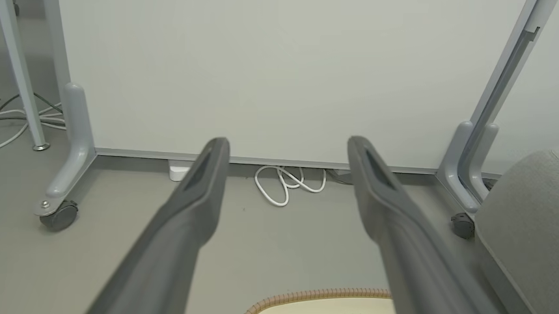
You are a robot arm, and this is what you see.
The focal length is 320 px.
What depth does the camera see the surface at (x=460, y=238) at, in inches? About 31.0 in.
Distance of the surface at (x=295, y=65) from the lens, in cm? About 68.0 cm.
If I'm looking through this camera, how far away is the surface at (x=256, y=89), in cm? About 70.7 cm.
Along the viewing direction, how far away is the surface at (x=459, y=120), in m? About 0.792 m.
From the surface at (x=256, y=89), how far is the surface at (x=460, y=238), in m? About 0.627 m.
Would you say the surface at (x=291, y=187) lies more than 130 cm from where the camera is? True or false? False.
